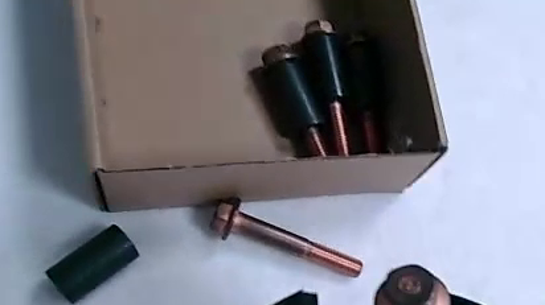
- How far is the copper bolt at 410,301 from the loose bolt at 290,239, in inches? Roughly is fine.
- about 5 inches
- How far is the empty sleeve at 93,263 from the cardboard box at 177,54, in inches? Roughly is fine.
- about 5 inches
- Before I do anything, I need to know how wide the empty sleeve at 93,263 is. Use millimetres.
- about 19 millimetres
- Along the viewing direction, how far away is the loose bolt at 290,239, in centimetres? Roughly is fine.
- about 29 centimetres
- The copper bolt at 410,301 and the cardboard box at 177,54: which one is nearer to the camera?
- the copper bolt
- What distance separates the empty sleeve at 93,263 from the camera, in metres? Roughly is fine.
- about 0.26 metres
